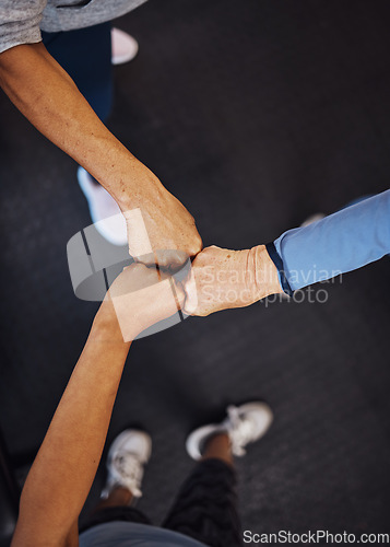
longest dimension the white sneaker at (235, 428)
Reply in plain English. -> I'd guess 0.26 metres.
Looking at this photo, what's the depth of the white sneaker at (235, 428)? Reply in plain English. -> I'd say 1.44 metres.
